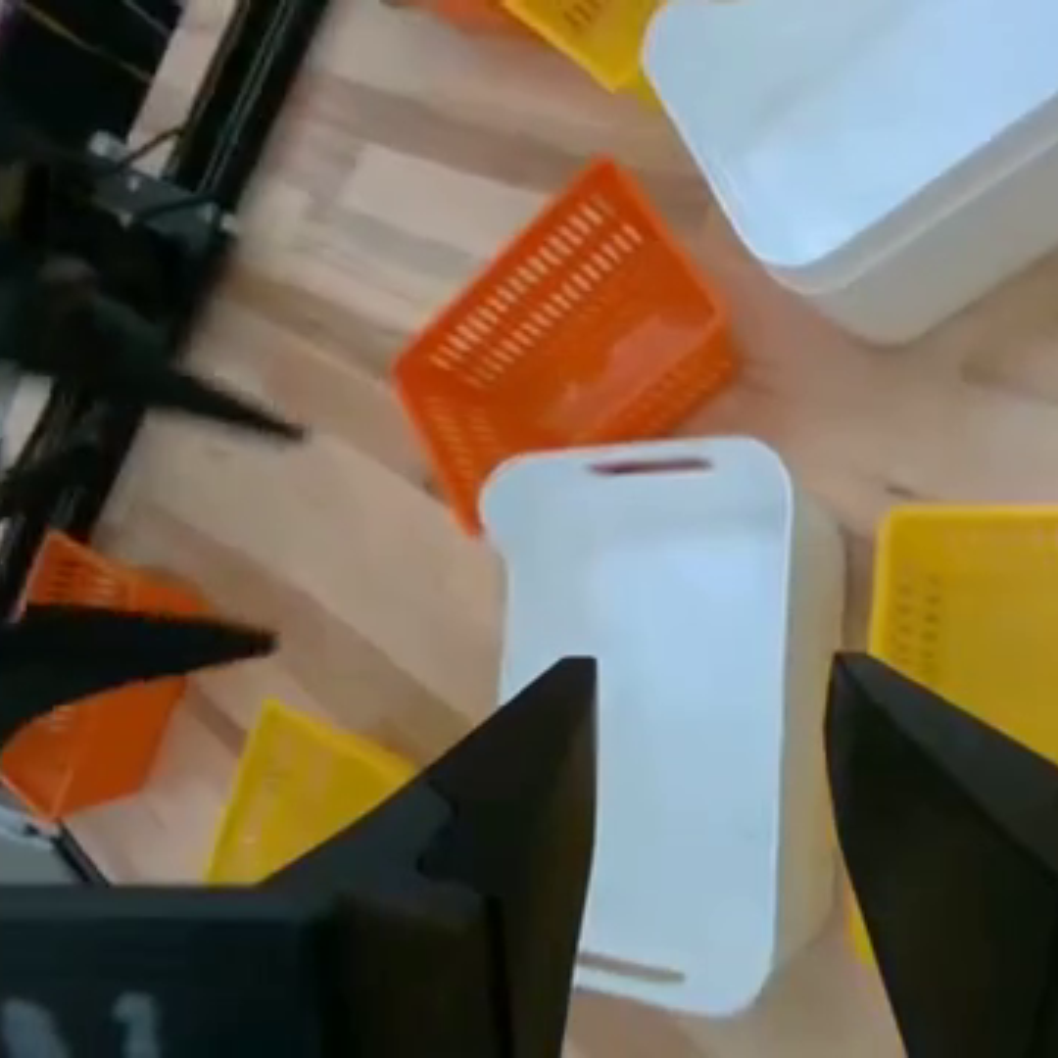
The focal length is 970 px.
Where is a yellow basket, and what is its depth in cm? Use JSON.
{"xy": [315, 777], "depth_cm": 51.5}
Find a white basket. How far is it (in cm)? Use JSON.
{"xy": [662, 539], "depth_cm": 44.6}
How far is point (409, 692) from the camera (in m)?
0.517
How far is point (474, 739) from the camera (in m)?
0.083
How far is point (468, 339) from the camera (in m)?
0.473
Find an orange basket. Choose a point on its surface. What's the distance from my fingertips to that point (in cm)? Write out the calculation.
Where the fingertips would meet: pixel (717, 703), depth ≈ 10.9 cm
Orange basket: pixel (571, 354), depth ≈ 49.1 cm
Forward = object depth − fingertip depth = 49.1 − 10.9 = 38.2 cm
Right of the fingertips ≈ -3.7 cm
Down from the fingertips ≈ -11.3 cm
Total distance = √(forward² + right² + down²) = √(38.2² + (-3.7)² + (-11.3)²) = 40.0 cm
